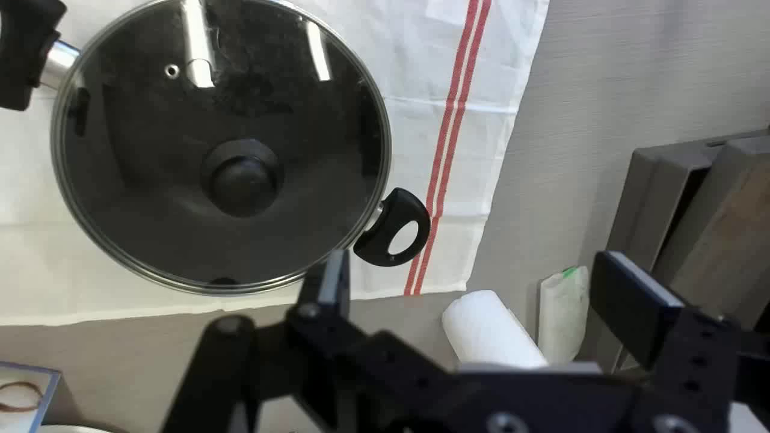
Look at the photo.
Query: Which way, left or right, would the handle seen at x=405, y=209 travel in the picture if someone kicked it straight away from the lid?
A: right B: left
Result: A
Query: If this photo were flipped left to right, which half would the lid appear in, left or right?
A: right B: left
Result: A
Query: For someone standing in front of the camera and facing it, is the black knob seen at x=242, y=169 to their right or left?
A: left B: right
Result: B
Query: On which side should I place a label so it sits over the black knob, left or right?
A: right B: left
Result: B
